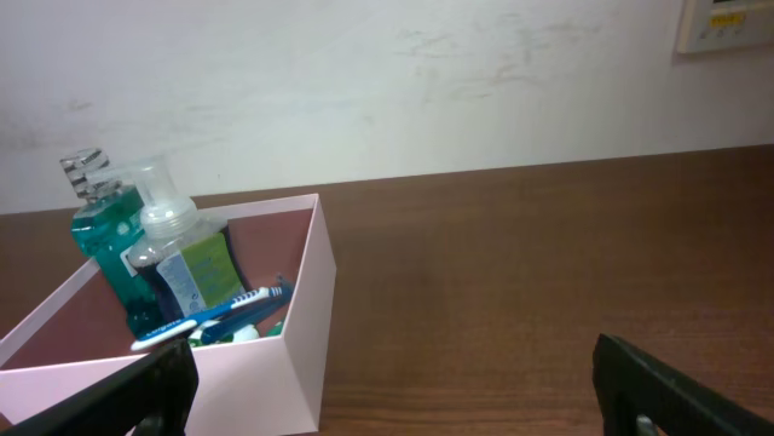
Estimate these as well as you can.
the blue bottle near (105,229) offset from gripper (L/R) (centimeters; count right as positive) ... -22.7
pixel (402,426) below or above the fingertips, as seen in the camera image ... below
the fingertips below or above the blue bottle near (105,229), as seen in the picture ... below
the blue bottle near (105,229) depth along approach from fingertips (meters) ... 0.209
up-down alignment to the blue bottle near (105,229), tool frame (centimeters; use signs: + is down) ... 6.9
